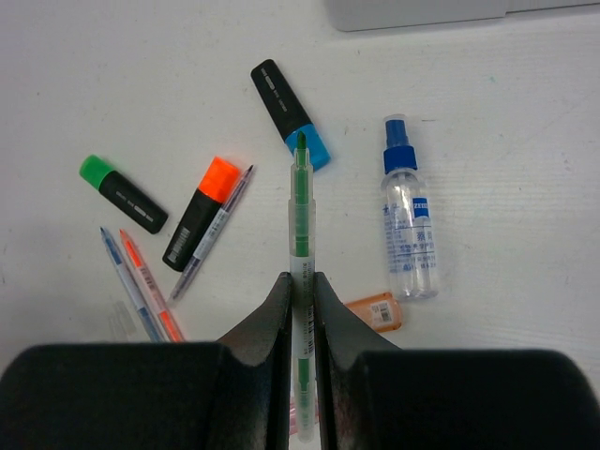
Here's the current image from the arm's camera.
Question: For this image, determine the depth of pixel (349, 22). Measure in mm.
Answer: 286 mm

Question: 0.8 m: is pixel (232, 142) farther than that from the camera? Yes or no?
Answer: no

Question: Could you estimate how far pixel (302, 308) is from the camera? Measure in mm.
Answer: 141 mm

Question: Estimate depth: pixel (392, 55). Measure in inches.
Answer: 11.3 in

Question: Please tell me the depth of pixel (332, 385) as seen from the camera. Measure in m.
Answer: 0.067 m

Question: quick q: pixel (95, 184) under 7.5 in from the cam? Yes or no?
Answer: no

